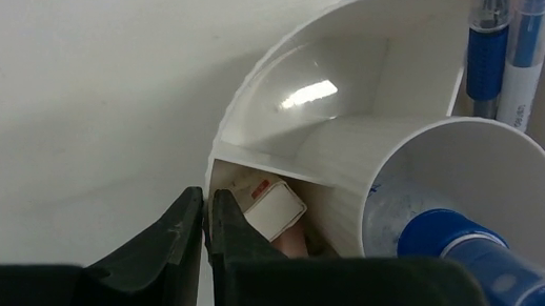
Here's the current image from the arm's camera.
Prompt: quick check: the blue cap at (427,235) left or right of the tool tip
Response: right

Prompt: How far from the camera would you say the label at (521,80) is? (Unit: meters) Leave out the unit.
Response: 0.128

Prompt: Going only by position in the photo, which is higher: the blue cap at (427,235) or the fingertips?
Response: the fingertips

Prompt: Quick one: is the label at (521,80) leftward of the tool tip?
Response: no

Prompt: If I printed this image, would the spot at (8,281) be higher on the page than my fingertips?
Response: no

